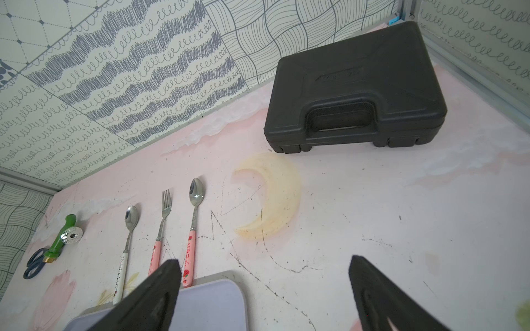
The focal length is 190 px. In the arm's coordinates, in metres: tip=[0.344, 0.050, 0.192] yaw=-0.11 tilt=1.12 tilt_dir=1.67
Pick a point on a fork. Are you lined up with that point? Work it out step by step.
Fork: pixel (166, 198)
Where the gripper would land if lowered vertically: (318, 289)
Error right in the picture: about -0.307 m
Error up in the picture: about 0.163 m
Picture right, in the arm's axes = (cos(yaw), sin(yaw)) = (cos(-0.11), sin(-0.11)) = (0.994, -0.110)
Picture up, in the arm's axes = (-sin(yaw), cos(yaw)) = (0.110, 0.994)
Move = error right * picture right + error up * picture up = -0.307 * (0.994, -0.110) + 0.163 * (0.110, 0.994) = (-0.287, 0.196) m
Goal = tip + move = (0.344, 0.050) + (-0.287, 0.196) = (0.057, 0.246) m
Distance to move = sqrt((-0.287)^2 + 0.196^2) = 0.348 m
Lined up (within 0.02 m)? 0.348 >= 0.02, so no
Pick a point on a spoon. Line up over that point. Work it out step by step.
Spoon: pixel (197, 187)
Where the gripper would land if lowered vertically: (318, 289)
Error right in the picture: about -0.211 m
Error up in the picture: about 0.163 m
Picture right, in the arm's axes = (cos(yaw), sin(yaw)) = (cos(-0.11), sin(-0.11)) = (0.994, -0.110)
Picture up, in the arm's axes = (-sin(yaw), cos(yaw)) = (0.110, 0.994)
Move = error right * picture right + error up * picture up = -0.211 * (0.994, -0.110) + 0.163 * (0.110, 0.994) = (-0.192, 0.185) m
Goal = tip + move = (0.344, 0.050) + (-0.192, 0.185) = (0.152, 0.235) m
Distance to move = sqrt((-0.192)^2 + 0.185^2) = 0.267 m
Already lined up (within 0.02 m)? 0.267 >= 0.02, so no
